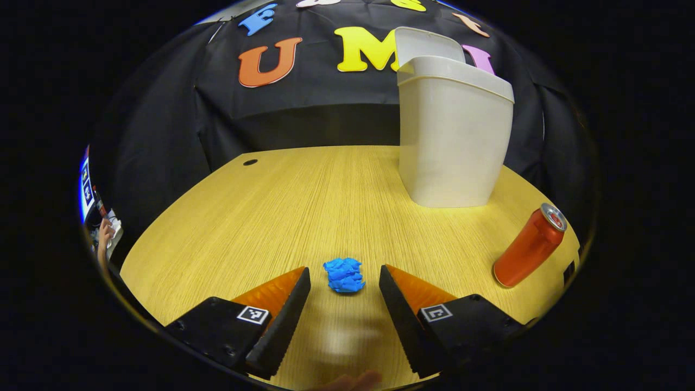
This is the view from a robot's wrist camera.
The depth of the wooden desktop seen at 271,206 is 281 millimetres.
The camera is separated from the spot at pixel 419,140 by 227 millimetres.
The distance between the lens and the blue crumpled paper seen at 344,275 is 147 millimetres.
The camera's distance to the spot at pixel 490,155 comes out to 195 millimetres.
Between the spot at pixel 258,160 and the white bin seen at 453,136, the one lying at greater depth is the spot at pixel 258,160.
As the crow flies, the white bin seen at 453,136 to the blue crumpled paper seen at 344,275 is 240 millimetres.
